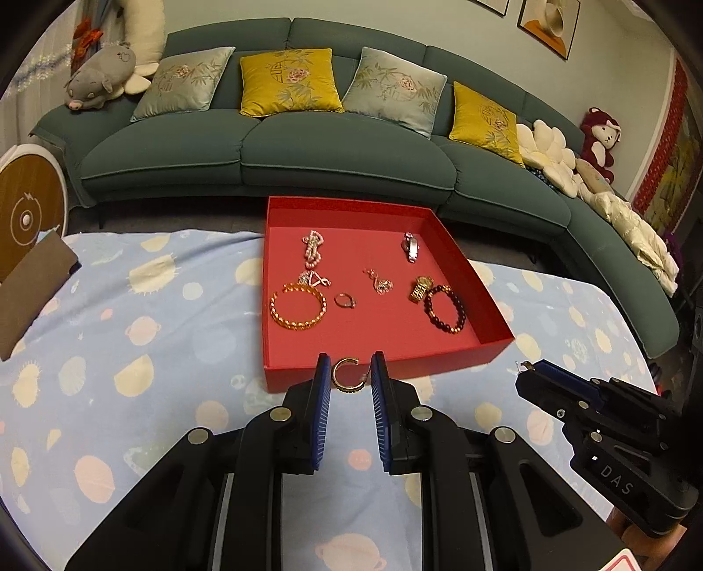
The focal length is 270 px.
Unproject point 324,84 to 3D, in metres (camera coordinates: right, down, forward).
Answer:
(-0.121, -0.872, 0.878)

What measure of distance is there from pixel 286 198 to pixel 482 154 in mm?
1006

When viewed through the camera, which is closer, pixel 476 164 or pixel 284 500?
pixel 284 500

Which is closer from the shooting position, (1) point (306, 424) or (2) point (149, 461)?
(1) point (306, 424)

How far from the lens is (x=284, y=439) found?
0.237 feet

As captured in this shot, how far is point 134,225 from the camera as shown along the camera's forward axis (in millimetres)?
856

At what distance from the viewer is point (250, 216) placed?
101.3 centimetres

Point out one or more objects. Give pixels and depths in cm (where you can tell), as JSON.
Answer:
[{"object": "flat brown board", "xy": [31, 286]}, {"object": "red tray", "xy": [387, 356]}, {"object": "light blue cloth", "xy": [145, 334], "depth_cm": 21.4}]

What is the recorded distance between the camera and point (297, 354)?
0.242 m

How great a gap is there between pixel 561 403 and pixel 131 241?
0.476 metres

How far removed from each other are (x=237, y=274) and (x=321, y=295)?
103mm

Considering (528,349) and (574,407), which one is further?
(528,349)

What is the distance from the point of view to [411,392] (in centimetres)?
9.2

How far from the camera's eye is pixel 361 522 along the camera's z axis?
154 mm

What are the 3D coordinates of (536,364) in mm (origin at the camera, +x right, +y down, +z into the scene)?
(123, 46, 148)

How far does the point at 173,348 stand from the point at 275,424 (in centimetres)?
20.0

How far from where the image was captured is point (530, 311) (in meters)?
0.356

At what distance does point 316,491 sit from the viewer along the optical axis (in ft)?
0.546
